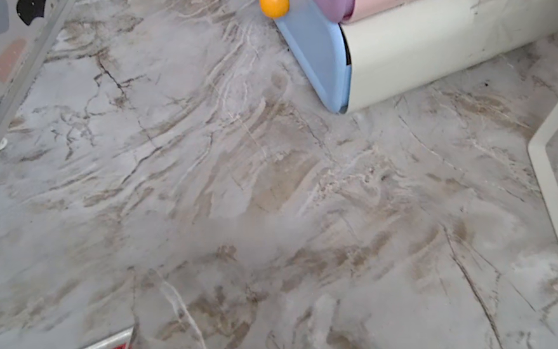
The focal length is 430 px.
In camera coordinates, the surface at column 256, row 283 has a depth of 10.3 in.
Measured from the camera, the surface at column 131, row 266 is 10.7 in away.
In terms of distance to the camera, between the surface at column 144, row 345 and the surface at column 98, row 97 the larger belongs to the surface at column 98, row 97.
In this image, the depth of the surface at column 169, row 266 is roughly 10.6 in.
